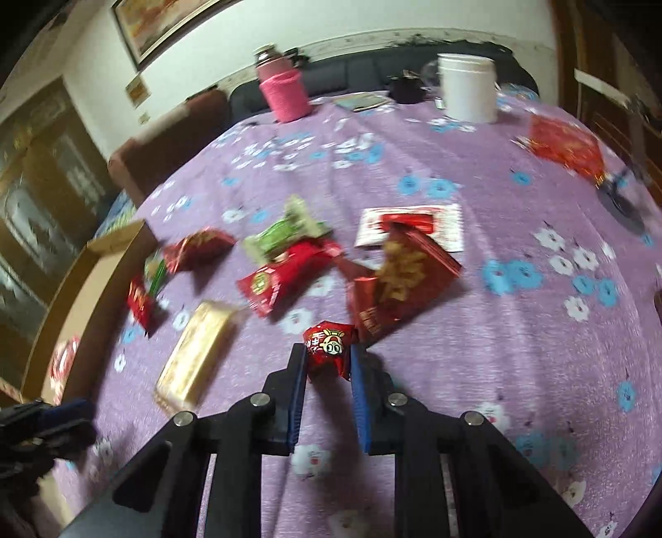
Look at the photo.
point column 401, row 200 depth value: 198 mm
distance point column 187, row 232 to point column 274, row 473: 270 mm
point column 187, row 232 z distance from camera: 269 mm
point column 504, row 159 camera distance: 199 mm
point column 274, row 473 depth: 101 mm
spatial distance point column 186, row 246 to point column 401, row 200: 184 mm
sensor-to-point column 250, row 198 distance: 265 mm
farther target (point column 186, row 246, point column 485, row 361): point column 186, row 246
